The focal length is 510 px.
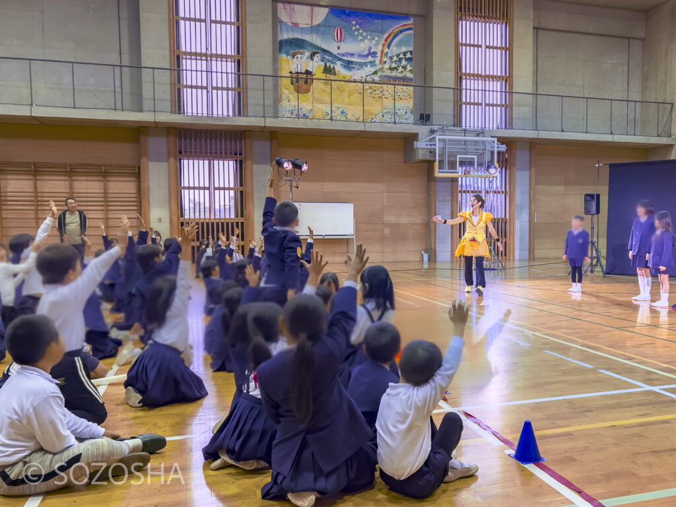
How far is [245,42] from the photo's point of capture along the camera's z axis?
1150cm

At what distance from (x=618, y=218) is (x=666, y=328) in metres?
5.72

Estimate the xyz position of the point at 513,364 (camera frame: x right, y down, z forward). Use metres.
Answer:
(1.42, 0.89, 4.12)

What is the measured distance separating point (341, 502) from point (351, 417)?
0.42m

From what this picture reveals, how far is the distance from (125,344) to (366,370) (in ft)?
3.54

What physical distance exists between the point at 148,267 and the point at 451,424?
1471 millimetres

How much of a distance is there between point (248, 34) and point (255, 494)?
11.1m

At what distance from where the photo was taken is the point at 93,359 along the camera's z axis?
9.39 feet

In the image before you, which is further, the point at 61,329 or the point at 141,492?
the point at 141,492

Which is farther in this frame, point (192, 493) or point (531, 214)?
point (531, 214)

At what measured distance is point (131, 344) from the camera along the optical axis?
1433 millimetres

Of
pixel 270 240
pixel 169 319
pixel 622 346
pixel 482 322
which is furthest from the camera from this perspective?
pixel 482 322

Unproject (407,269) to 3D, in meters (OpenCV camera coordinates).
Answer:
(1.53, 0.36, 11.21)

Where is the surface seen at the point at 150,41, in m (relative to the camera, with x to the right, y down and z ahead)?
(-4.01, -4.54, 10.92)

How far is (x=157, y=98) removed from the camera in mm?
10945

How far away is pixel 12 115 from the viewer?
9.95 meters

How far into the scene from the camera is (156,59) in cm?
1099

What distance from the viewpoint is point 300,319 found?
4.98ft

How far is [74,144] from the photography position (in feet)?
36.1

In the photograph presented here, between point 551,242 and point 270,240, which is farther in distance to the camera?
point 551,242

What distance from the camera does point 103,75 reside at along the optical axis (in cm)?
1108

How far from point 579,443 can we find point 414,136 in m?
10.5

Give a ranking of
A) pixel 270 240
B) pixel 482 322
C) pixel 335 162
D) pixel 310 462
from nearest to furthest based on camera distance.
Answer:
1. pixel 310 462
2. pixel 270 240
3. pixel 482 322
4. pixel 335 162
